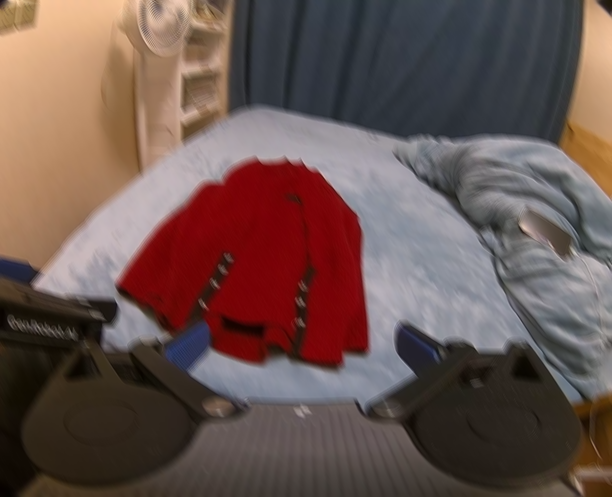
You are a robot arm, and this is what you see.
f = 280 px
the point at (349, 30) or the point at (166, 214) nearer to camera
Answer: the point at (166, 214)
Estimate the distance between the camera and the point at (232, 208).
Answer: 0.57m
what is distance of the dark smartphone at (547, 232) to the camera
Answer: 0.51m
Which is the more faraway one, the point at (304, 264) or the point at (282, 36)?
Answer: the point at (282, 36)
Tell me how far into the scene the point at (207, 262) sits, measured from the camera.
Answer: 0.45m
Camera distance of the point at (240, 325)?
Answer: 0.39m
